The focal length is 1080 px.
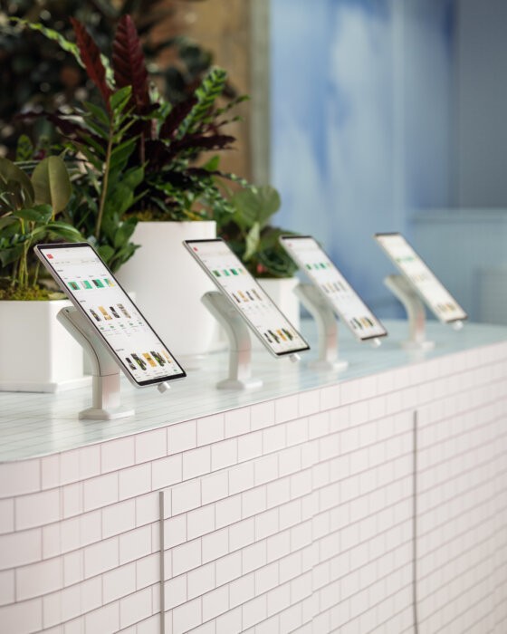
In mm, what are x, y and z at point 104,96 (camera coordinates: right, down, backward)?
(-354, -524, -2574)

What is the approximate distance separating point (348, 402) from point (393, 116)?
577 cm

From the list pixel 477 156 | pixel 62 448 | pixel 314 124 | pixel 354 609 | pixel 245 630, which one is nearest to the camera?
pixel 62 448

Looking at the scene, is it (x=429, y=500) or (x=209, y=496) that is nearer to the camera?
(x=209, y=496)

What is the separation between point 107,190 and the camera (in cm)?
261

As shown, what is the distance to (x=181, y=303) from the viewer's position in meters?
2.65

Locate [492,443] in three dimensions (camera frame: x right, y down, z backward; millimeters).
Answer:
(662, 350, -3006)

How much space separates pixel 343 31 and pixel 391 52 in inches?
28.1

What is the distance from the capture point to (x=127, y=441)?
5.62ft

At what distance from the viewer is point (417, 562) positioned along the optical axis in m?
2.60

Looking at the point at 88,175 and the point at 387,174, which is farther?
the point at 387,174

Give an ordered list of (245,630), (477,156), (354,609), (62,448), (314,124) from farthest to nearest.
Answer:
(477,156)
(314,124)
(354,609)
(245,630)
(62,448)

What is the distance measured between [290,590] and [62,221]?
37.8 inches

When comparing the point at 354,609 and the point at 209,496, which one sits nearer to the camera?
the point at 209,496

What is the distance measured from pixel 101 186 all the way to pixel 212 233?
309mm

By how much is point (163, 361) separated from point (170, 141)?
2.99 feet

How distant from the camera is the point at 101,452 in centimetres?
166

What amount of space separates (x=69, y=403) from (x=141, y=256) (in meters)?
0.62

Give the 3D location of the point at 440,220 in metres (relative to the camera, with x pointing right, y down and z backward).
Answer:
(1.40, -0.72, -8.11)

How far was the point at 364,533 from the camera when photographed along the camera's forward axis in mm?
2383

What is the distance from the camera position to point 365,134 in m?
7.42

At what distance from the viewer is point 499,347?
10.1ft

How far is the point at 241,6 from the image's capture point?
6.28 meters
